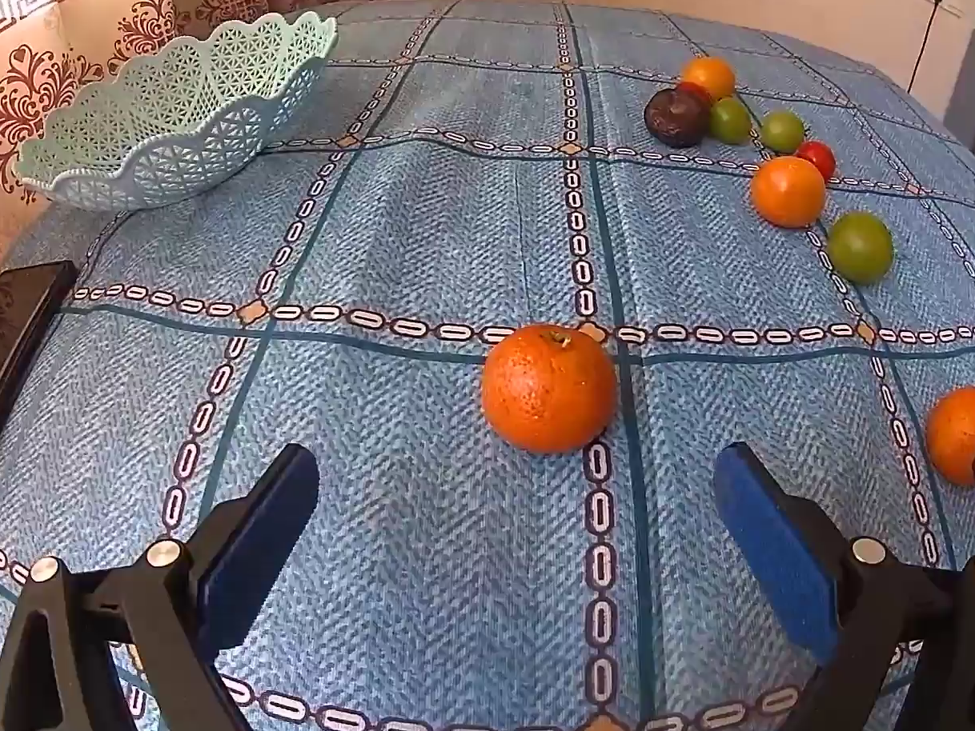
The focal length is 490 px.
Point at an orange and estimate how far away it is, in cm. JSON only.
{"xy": [546, 377], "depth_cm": 12.5}
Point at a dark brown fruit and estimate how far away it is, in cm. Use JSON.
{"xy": [675, 113], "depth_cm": 25.9}
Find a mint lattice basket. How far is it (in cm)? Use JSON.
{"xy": [186, 113], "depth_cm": 27.6}
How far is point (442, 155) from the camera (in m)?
0.24
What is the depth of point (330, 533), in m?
0.12
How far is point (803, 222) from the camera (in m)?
0.21
